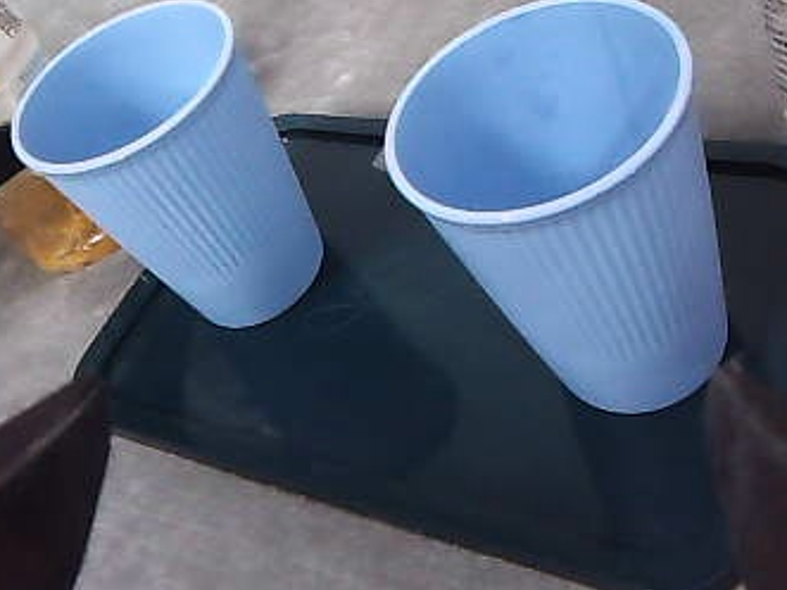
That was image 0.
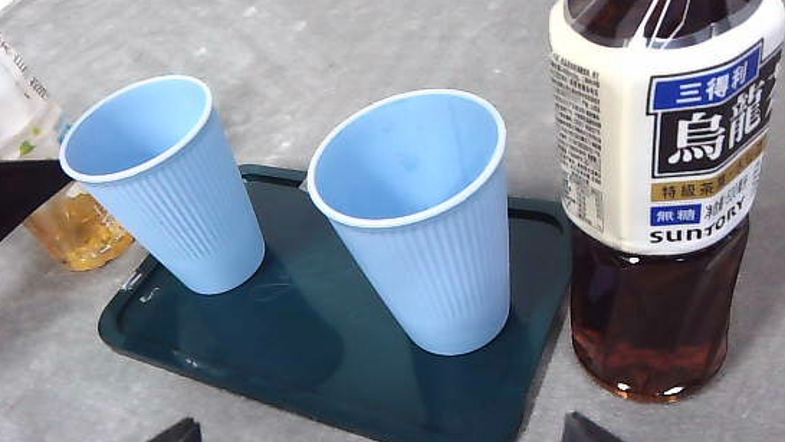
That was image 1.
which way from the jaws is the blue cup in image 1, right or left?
Left
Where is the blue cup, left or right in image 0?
Right
